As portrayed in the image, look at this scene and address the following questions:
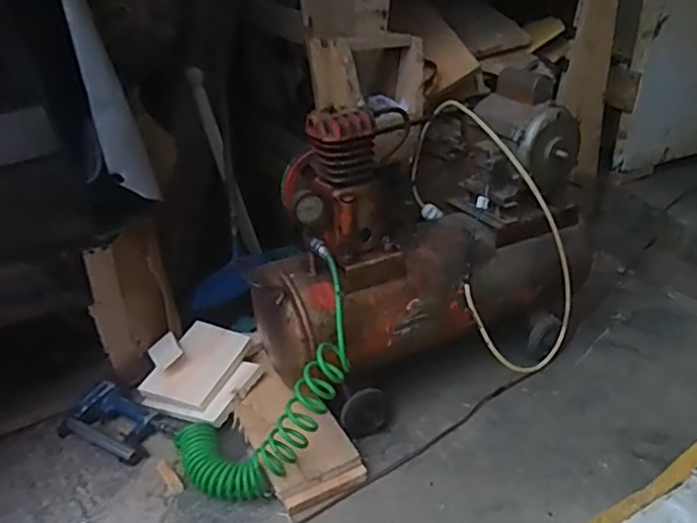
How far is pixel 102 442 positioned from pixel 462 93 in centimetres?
109.0

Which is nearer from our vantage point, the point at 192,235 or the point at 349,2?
the point at 349,2

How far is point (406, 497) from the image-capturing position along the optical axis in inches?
37.60

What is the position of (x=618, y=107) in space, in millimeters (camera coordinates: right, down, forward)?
(753, -422, 1674)

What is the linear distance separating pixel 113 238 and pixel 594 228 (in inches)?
48.94

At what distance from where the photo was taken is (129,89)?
112.2 centimetres

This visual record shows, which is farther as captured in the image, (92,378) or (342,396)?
(92,378)

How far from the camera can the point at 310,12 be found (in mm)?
1243

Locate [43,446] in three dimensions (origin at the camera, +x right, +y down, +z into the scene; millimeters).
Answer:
(-530, 331, 1119)

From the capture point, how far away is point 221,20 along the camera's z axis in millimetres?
1485

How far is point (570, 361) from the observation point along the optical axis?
1236mm

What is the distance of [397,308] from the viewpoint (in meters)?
1.039

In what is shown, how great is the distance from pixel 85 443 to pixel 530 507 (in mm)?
786

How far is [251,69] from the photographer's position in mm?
1600

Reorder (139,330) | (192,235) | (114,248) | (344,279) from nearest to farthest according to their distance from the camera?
(344,279), (114,248), (139,330), (192,235)

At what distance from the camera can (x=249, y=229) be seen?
1.511 metres

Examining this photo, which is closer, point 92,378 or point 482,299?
point 482,299

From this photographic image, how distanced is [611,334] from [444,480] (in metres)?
0.585

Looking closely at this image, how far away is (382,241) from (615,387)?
564mm

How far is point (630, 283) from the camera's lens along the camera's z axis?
1.497m

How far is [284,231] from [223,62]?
0.436 meters

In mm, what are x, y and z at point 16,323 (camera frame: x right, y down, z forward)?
(-566, 116, 1136)

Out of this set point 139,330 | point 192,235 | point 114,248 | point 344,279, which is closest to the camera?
point 344,279
